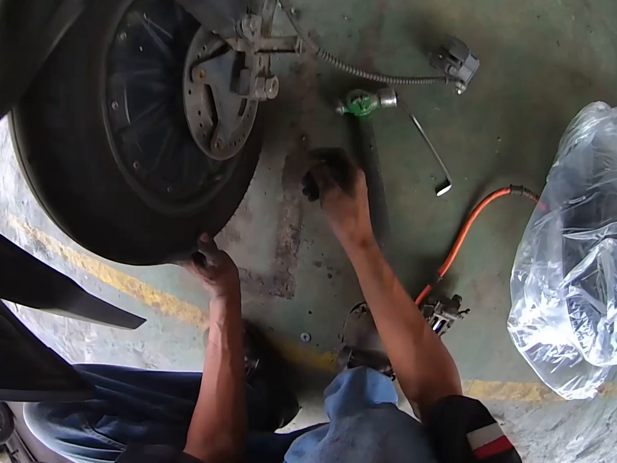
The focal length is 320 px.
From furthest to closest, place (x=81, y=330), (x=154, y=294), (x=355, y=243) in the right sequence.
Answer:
(x=81, y=330) > (x=154, y=294) > (x=355, y=243)

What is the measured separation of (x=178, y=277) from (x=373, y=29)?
0.659m

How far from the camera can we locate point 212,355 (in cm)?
42.2

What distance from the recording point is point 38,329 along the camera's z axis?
0.847m

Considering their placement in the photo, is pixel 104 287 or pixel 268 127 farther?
pixel 104 287

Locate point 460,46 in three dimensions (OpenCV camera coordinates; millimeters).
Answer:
(250, -277, 391)

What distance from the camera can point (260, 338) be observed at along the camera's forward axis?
62.2cm

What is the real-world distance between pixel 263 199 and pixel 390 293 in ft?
1.006

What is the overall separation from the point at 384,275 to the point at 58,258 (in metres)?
0.952

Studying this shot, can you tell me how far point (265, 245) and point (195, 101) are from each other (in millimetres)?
352

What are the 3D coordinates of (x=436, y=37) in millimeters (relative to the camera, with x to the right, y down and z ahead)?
(251, -347, 470)

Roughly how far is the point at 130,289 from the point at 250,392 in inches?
15.98

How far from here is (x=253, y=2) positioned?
0.912ft

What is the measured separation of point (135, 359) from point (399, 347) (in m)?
0.695

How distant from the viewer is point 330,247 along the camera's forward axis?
566mm

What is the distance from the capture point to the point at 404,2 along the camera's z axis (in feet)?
1.544

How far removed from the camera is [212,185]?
0.425 metres

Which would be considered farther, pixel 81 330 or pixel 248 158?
pixel 81 330

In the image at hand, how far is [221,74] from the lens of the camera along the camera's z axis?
0.291 m

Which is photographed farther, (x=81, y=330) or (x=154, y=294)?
(x=81, y=330)

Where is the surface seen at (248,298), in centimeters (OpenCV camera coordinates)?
(-11.7, 13.6, 61.6)

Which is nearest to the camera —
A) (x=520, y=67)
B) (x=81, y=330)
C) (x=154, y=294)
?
(x=520, y=67)

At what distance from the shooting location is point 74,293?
176mm
